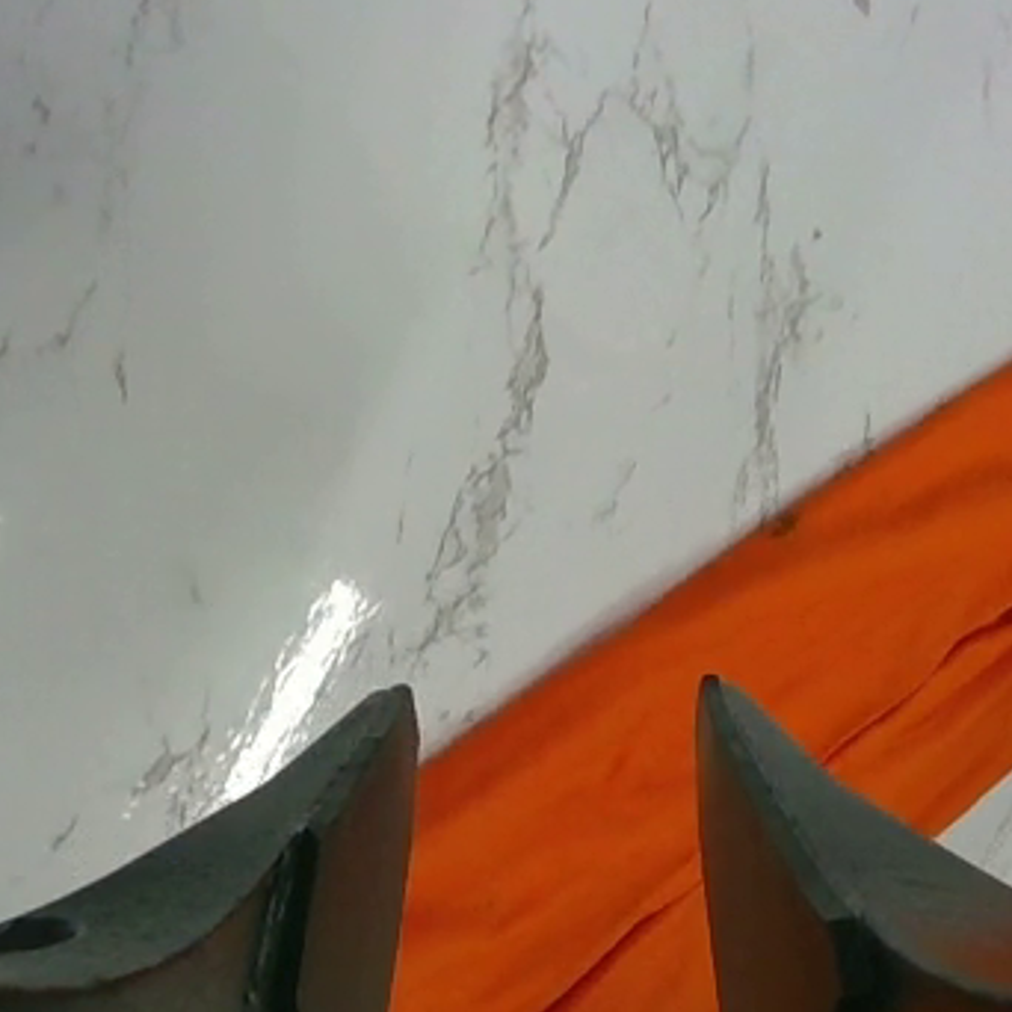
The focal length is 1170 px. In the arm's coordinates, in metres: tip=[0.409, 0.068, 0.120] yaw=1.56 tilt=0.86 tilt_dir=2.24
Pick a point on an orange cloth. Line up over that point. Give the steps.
Orange cloth: pixel (963, 584)
Spot straight below the gripper: (177, 505)
Error right in the picture ≈ 0.292 m
Error up in the picture ≈ -0.098 m
Picture right, in the arm's axes = (cos(yaw), sin(yaw)) = (cos(1.56), sin(1.56)) = (0.011, 1.000)
Picture up, in the arm's axes = (-sin(yaw), cos(yaw)) = (-1.000, 0.011)
Move = error right × picture right + error up × picture up = 0.292 × (0.011, 1.000) + (-0.098) × (-1.000, 0.011) = (0.101, 0.291) m
New position = tip + move = (0.409, 0.068) + (0.101, 0.291) = (0.510, 0.359) m
Distance to move = √(0.101² + 0.291²) = 0.308 m
Already lined up (within 0.02 m)? 0.308 ≥ 0.02, so no
